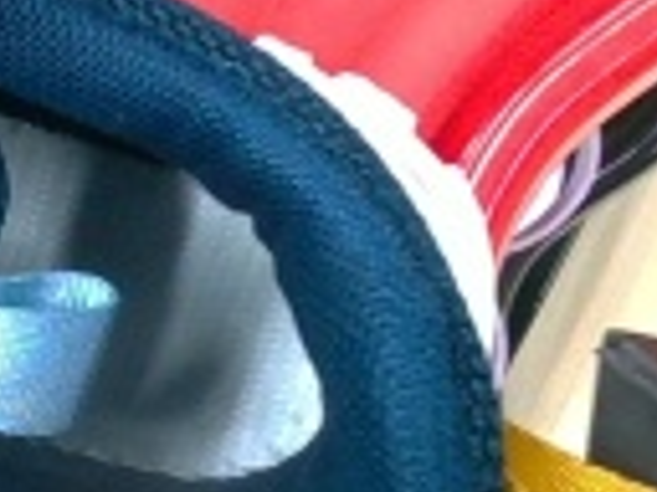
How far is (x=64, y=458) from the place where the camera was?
0.132 m

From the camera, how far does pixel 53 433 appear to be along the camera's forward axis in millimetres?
131

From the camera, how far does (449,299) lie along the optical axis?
0.092 metres

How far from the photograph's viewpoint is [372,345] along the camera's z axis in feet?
0.301

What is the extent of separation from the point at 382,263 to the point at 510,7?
0.113 metres

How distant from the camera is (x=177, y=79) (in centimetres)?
9.4

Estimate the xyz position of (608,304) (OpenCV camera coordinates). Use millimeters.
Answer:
(114, 26, 493)

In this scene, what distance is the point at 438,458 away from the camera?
0.295 feet

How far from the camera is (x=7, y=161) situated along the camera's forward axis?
0.392 ft

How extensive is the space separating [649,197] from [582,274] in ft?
0.134

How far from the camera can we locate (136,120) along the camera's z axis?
99mm

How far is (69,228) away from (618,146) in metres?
0.294

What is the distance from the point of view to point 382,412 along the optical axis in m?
0.092

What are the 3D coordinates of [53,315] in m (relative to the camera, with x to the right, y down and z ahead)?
(-0.030, 0.007, 0.117)

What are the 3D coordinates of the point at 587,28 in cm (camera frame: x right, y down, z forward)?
(4.0, -3.4, 18.9)
